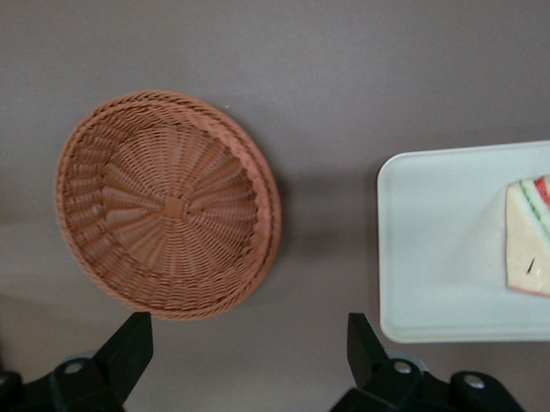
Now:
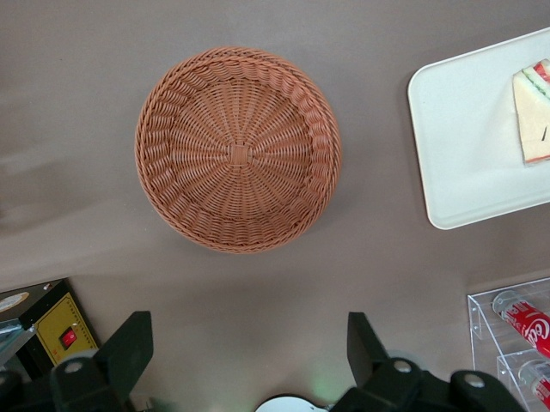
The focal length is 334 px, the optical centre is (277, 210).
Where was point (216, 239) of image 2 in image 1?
[129, 295]
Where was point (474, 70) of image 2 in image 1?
[462, 170]
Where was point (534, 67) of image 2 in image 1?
[535, 181]
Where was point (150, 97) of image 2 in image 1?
[77, 128]
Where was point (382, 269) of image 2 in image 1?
[320, 366]
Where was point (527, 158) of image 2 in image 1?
[510, 283]
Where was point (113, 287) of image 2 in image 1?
[25, 312]
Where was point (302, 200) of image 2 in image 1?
[235, 272]
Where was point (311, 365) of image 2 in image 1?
out of view
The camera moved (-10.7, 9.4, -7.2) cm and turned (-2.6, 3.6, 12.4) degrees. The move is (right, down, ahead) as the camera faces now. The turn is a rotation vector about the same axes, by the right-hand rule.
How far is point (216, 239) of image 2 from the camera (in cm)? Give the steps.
Same point in image 1: (129, 295)
Lens distortion: small
Corrected for the turn = (129, 295) rotated by (2.6, -3.6, -12.4) degrees = (126, 314)
Disparity in x = 126 − 216 = -90 px
Pixels from centre = 126 − 277 = -151 px
Depth = (focal length × move right − pixels from centre × move ahead) / disparity = (334 × (-10.7) − (-151) × (-7.2)) / (-90) = (-3573.8 − 1087.2) / (-90) = -4661 / (-90) = 51.8 cm
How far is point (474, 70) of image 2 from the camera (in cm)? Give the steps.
Same point in image 1: (462, 170)
Lens distortion: small
Corrected for the turn = (462, 170) rotated by (2.6, -3.6, -12.4) degrees = (423, 120)
Disparity in x = 423 − 474 = -51 px
Pixels from centre = 423 − 277 = 146 px
Depth = (focal length × move right − pixels from centre × move ahead) / disparity = (334 × (-10.7) − 146 × (-7.2)) / (-51) = (-3573.8 − (-1051.2)) / (-51) = -2522.6 / (-51) = 49.5 cm
